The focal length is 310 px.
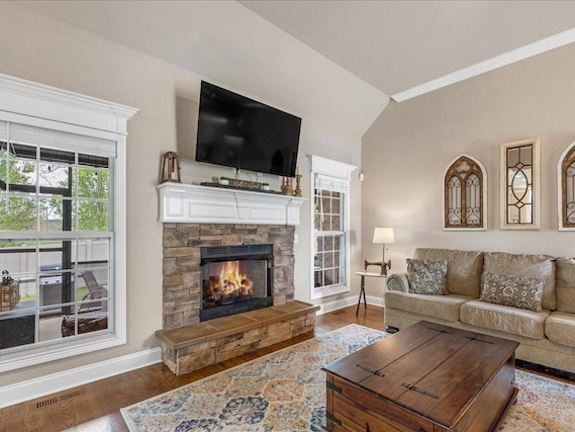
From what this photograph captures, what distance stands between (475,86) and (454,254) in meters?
2.25

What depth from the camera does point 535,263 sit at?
10.8 feet

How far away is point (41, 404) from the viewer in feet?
7.73

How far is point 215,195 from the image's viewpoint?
3.38 m

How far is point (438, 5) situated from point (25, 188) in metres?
3.90

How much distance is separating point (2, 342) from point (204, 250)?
1681 mm

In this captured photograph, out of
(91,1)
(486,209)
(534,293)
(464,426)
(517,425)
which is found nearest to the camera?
(464,426)

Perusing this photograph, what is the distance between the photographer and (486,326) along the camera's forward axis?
3026 mm

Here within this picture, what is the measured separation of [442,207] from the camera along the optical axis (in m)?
4.37

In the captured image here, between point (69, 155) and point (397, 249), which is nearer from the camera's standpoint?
point (69, 155)

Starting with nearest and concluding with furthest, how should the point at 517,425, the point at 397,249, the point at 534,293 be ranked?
the point at 517,425 → the point at 534,293 → the point at 397,249

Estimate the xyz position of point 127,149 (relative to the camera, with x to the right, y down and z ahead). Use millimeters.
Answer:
(-1468, -616, 2912)

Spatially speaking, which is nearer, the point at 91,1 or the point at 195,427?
the point at 195,427

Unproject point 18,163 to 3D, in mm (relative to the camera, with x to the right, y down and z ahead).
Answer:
(-2075, -407, 2472)

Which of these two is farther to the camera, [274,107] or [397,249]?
[397,249]

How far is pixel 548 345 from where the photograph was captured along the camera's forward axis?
2.71m

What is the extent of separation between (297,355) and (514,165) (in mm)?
3416

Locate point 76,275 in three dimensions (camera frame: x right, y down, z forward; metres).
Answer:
(-1.81, 0.51, 2.73)

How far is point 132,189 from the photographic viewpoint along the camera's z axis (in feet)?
9.65

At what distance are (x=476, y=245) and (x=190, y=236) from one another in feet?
11.8

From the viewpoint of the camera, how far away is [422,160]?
459cm

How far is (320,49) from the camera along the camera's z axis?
360 centimetres

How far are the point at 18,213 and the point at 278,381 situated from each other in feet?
8.03
